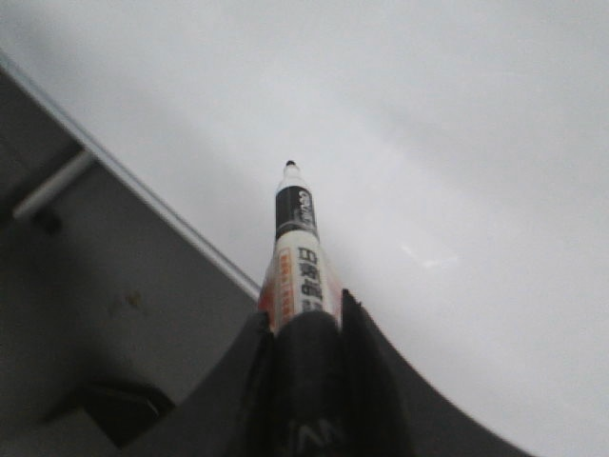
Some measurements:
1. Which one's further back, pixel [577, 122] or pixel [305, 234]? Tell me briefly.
Looks like pixel [577, 122].
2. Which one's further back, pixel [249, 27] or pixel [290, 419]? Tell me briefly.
Looks like pixel [249, 27].
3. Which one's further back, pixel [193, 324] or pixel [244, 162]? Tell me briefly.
Looks like pixel [193, 324].
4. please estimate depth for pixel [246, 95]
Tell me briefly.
358 millimetres from the camera.
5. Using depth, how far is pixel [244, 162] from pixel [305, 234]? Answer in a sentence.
That's roughly 257 millimetres.
